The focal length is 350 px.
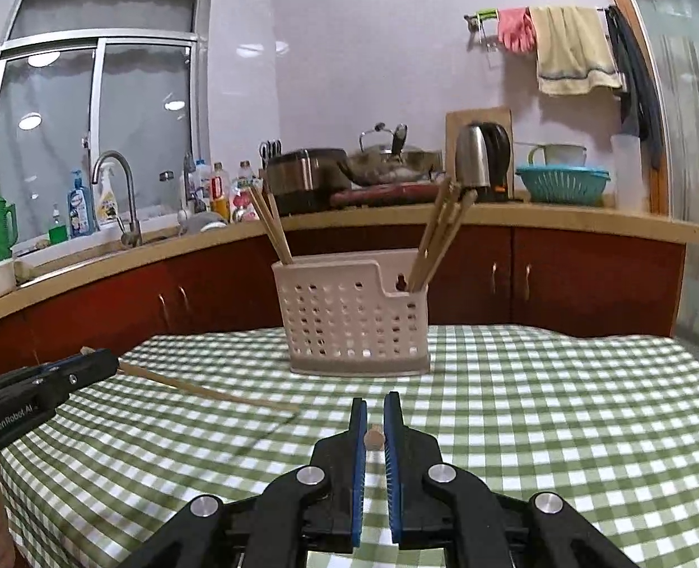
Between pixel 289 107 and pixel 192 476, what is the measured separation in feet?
5.976

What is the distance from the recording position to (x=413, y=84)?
4.046ft

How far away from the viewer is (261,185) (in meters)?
1.328

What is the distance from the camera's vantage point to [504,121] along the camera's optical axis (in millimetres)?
1039

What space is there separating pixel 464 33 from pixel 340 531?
1500 mm

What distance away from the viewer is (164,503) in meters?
0.222

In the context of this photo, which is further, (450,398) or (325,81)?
(325,81)

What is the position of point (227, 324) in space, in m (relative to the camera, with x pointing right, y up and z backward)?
(-0.359, -0.112, -0.963)

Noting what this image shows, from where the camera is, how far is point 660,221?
16.61 inches

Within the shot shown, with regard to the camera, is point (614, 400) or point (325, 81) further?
point (325, 81)

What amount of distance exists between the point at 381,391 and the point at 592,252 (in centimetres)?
49.2

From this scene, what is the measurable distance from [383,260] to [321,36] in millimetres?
1611

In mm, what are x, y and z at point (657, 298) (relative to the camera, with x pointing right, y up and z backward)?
(589, -7, -464)

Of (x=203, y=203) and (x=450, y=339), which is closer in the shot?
(x=450, y=339)

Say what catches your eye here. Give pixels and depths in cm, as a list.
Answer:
- utensil holder (354, 321): 40.4 cm
- checked tablecloth (567, 422): 26.8 cm

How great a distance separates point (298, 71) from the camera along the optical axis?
5.172 ft

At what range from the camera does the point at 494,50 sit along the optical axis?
0.989 meters

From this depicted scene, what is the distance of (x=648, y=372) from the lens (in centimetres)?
30.9
